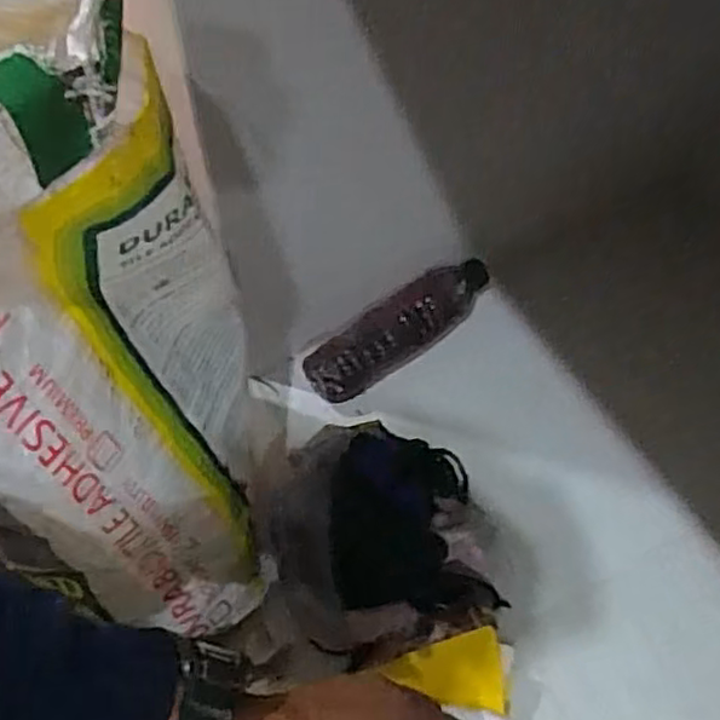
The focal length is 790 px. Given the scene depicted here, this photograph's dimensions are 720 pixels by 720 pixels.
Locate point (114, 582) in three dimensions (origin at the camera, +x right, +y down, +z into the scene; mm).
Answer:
(-167, 151, 532)

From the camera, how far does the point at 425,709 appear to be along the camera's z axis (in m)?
0.424

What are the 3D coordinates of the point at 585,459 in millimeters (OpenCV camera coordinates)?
(210, 93, 741)

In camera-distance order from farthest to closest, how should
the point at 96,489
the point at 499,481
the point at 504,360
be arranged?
the point at 504,360 > the point at 499,481 > the point at 96,489

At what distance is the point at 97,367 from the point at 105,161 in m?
0.136

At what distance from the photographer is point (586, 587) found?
671 mm

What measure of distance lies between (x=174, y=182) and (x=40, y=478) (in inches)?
7.01

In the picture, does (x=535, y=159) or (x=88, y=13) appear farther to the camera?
(x=535, y=159)

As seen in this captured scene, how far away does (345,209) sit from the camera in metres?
0.736

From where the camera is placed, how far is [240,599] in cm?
63.2

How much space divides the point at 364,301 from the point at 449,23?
1.044ft

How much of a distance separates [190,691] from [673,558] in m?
0.478

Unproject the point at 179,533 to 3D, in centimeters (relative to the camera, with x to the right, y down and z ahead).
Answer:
(-12.4, 11.9, 53.9)

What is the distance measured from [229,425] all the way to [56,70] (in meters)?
0.315

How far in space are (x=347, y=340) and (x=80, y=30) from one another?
17.61 inches

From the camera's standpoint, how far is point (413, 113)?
0.673 meters

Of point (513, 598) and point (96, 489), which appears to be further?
point (513, 598)

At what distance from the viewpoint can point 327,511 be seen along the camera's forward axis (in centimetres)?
65.6

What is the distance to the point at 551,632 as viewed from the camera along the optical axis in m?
0.649

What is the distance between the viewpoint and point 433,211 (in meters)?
0.791

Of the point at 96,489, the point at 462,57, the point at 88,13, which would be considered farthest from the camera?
the point at 462,57

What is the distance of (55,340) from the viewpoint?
428 millimetres

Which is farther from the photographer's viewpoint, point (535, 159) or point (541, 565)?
point (535, 159)
